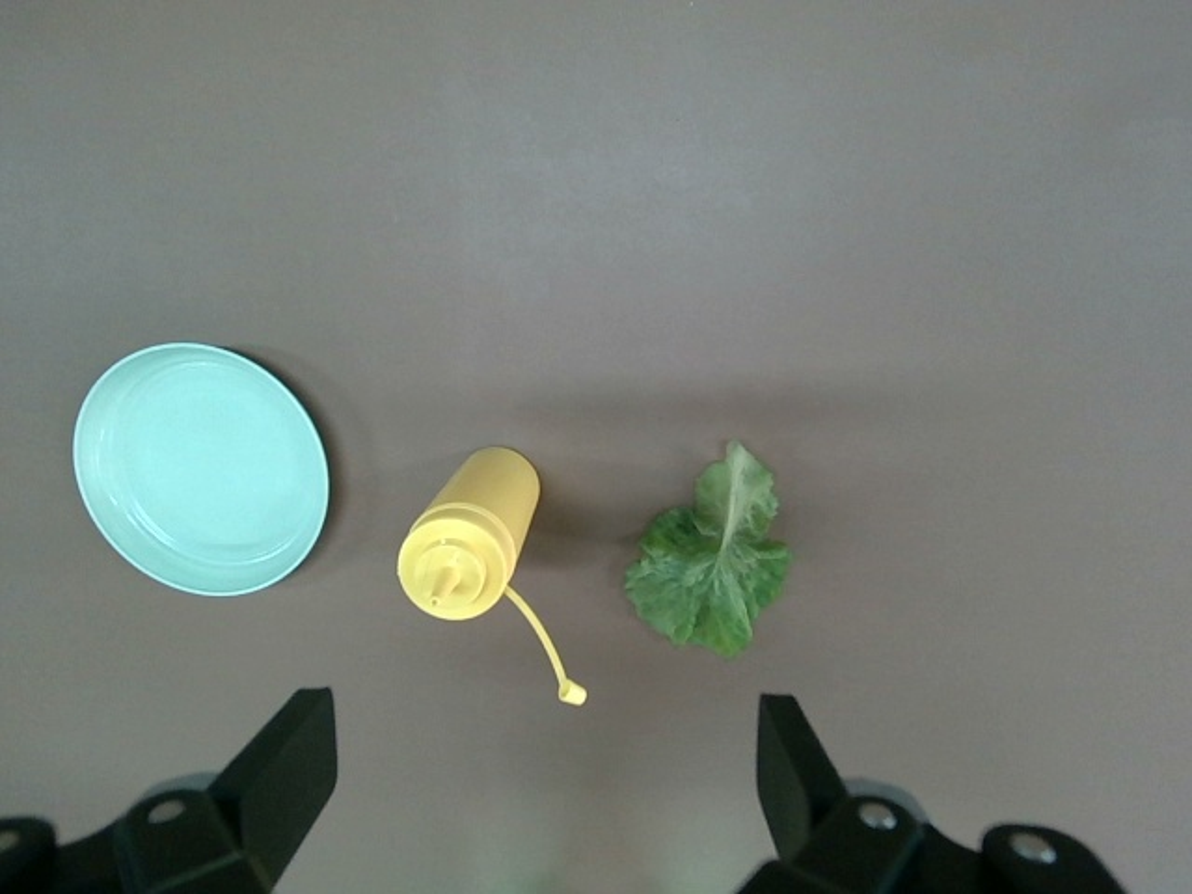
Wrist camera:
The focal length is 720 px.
* **the lettuce real width (cm):** 14.4
